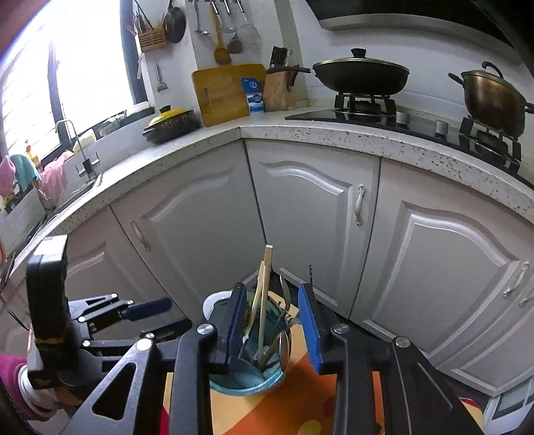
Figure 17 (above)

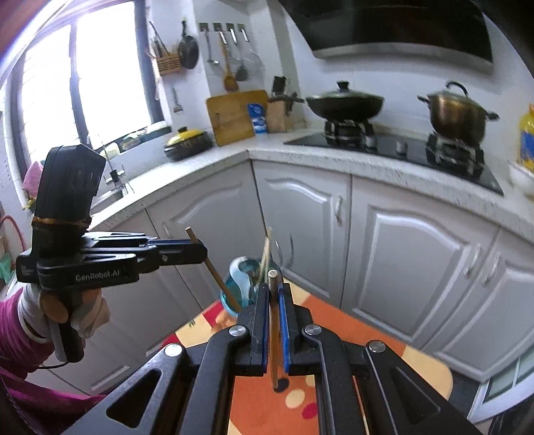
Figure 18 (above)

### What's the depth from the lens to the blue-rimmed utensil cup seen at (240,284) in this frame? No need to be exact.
Approx. 41cm

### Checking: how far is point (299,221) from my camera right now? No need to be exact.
Approx. 80cm

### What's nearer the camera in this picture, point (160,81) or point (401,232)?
Point (401,232)

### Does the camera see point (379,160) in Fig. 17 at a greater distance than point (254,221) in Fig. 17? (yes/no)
No

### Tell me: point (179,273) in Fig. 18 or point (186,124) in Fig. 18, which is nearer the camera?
Point (179,273) in Fig. 18

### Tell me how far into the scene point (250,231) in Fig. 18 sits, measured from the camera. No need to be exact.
Approx. 98cm

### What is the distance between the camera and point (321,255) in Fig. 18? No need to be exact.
Approx. 81cm

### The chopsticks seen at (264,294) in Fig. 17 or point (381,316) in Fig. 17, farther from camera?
Point (381,316) in Fig. 17

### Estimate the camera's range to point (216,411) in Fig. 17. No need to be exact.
Approx. 23cm

